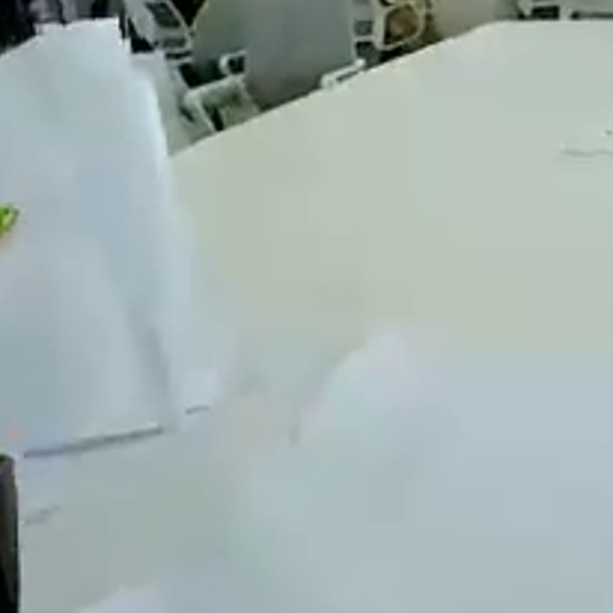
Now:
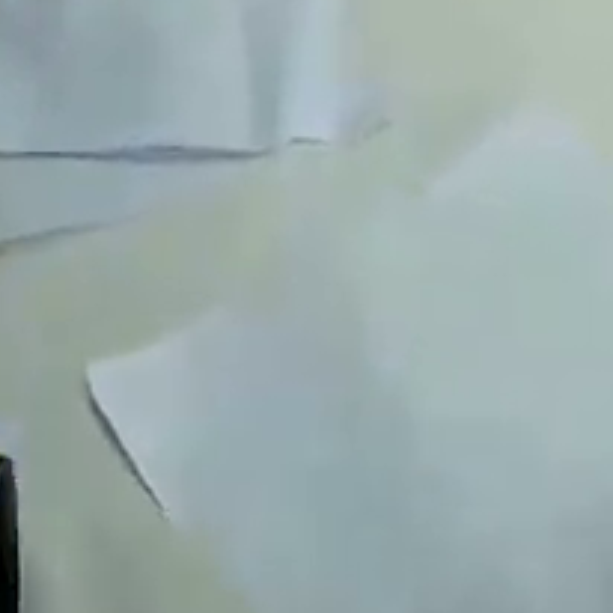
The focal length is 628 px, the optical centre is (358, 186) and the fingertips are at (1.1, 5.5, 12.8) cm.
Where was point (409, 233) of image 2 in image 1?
[302, 468]
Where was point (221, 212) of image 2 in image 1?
[145, 483]
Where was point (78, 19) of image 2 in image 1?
out of view
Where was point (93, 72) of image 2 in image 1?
[10, 378]
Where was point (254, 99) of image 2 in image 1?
[147, 382]
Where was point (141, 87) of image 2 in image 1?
[51, 386]
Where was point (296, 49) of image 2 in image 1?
[171, 335]
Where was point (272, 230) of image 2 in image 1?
[189, 491]
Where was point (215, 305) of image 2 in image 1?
[161, 562]
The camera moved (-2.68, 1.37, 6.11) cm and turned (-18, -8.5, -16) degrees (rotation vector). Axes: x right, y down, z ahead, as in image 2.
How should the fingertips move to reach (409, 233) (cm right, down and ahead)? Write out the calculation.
Match in image 1: (302, 468)
Lens distortion: too large to triangulate
Estimated depth ≈ 20.6 cm
Right of the camera = (x - centre x) · depth / focal length = (409 - 358) · 20.6 / 628 = 1.7 cm
Down from the camera = (y - centre y) · depth / focal length = (233 - 186) · 20.6 / 628 = 1.5 cm
Offset = (right, down, depth) - fingertips = (1.7, 1.5, 20.6) - (1.1, 5.5, 12.8) = (0.6, -4.0, 7.8) cm
Between the fingers? no
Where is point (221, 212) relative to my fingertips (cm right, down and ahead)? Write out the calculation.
Match in image 1: (145, 483)
Lens distortion: too large to triangulate
Estimated depth ≈ 21.7 cm
Right of the camera = (x - centre x) · depth / focal length = (221 - 358) · 21.7 / 628 = -4.7 cm
Down from the camera = (y - centre y) · depth / focal length = (212 - 186) · 21.7 / 628 = 0.9 cm
Offset = (right, down, depth) - fingertips = (-4.7, 0.9, 21.7) - (1.1, 5.5, 12.8) = (-5.8, -4.6, 8.9) cm
Between the fingers? no
